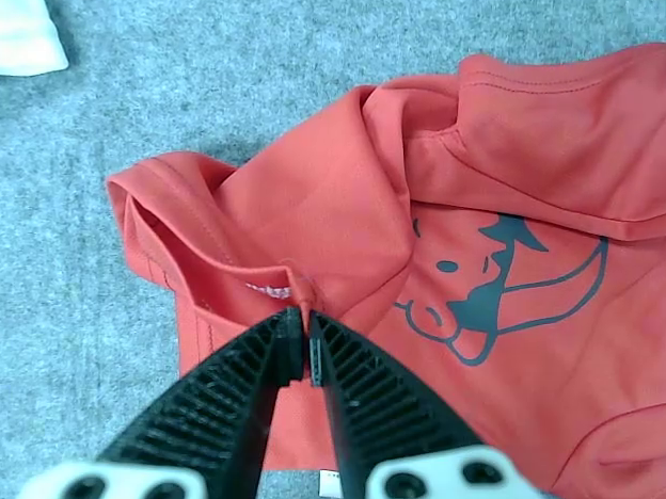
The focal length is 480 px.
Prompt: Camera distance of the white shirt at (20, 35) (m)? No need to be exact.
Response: 0.23 meters.

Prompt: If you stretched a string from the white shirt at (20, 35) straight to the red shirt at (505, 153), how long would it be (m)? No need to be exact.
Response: 0.23 meters.

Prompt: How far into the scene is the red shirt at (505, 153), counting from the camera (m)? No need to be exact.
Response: 0.20 meters.

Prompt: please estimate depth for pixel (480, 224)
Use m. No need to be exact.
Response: 0.23 meters.

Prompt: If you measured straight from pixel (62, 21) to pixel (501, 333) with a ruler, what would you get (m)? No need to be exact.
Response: 0.26 meters.

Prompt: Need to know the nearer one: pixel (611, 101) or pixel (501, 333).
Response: Pixel (611, 101).

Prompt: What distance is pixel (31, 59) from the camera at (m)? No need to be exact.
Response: 0.23 meters.

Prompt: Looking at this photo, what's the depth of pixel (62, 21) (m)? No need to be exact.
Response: 0.24 meters.

